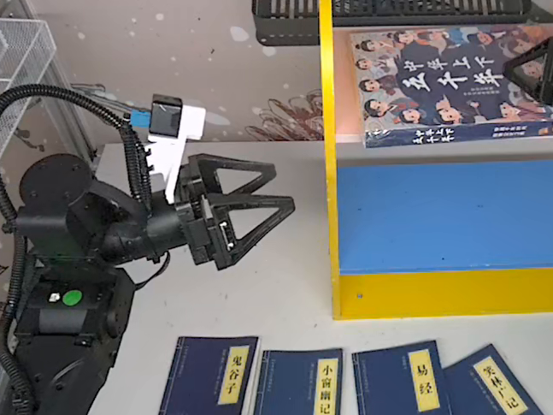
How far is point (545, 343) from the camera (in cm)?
95.5
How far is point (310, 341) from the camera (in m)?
0.969
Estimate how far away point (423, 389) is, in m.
0.888
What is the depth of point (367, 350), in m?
0.945
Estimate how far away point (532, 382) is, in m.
0.914
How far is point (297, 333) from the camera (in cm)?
96.9
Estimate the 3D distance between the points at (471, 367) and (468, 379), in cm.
2.0
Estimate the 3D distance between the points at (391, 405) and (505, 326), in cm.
22.7
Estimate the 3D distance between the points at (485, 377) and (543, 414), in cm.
9.1
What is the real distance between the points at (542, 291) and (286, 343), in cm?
41.6
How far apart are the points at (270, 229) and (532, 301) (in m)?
0.570
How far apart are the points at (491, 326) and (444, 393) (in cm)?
15.2
